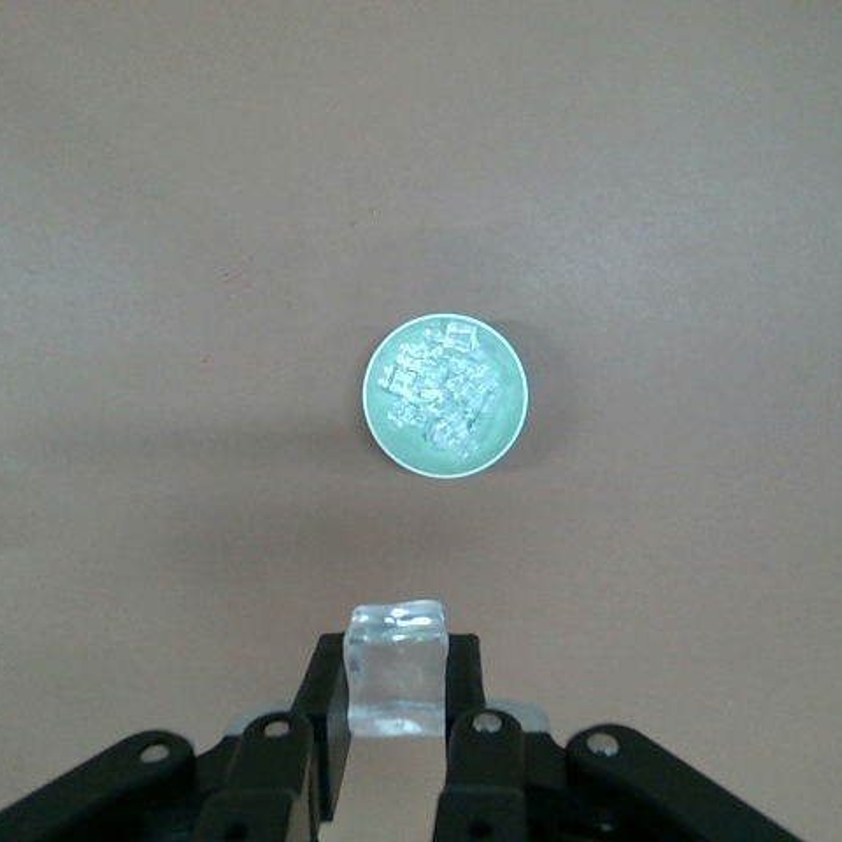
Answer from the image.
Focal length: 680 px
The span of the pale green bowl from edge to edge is 0.135 m.
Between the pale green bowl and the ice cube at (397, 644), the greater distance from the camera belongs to the pale green bowl.
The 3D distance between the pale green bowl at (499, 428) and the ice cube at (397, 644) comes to 0.431 m.
